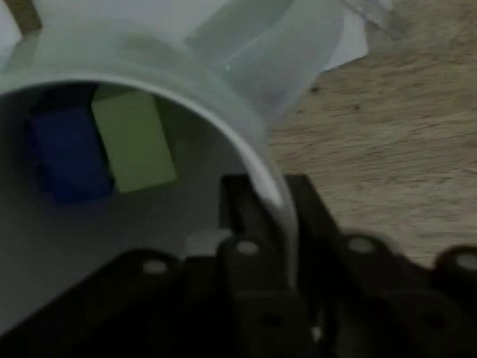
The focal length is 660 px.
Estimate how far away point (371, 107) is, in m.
0.340
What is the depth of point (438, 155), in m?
0.355
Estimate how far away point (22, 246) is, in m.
0.206
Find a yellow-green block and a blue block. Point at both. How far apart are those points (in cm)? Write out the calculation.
Yellow-green block: at (136, 142), depth: about 20.6 cm
Blue block: at (71, 156), depth: about 21.0 cm
Offset across the image: about 2.1 cm
Depth offset = 21.0 - 20.6 = 0.4 cm
Total distance = sqrt(offset across the image^2 + depth offset^2) = sqrt(2.1^2 + 0.4^2) = 2.1 cm
